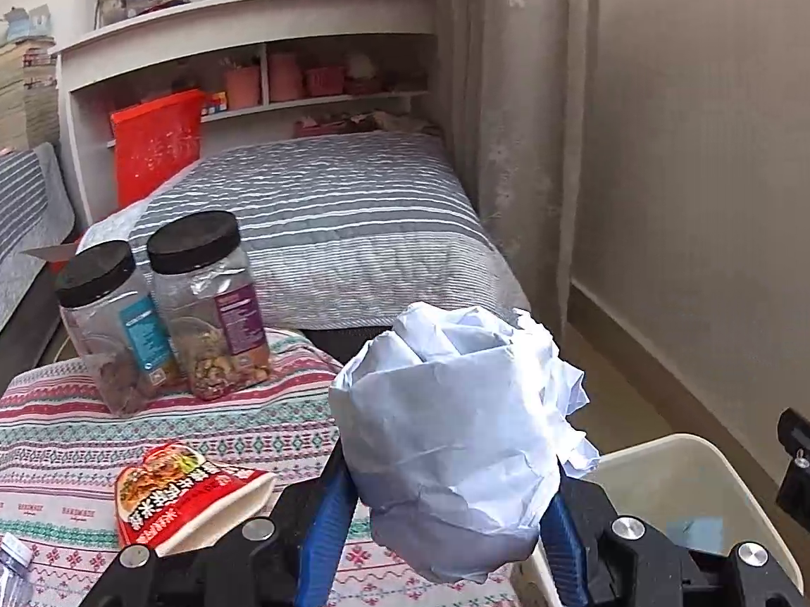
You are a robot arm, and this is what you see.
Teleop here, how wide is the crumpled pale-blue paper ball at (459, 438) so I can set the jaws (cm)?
roughly 6.3 centimeters

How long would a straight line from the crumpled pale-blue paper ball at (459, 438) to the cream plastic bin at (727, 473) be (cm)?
Close to 38.3 centimeters.

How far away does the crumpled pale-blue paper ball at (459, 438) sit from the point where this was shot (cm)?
The camera is 8.5 centimeters from the crumpled pale-blue paper ball at (459, 438).

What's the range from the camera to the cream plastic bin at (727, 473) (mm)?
It's 336 millimeters away.

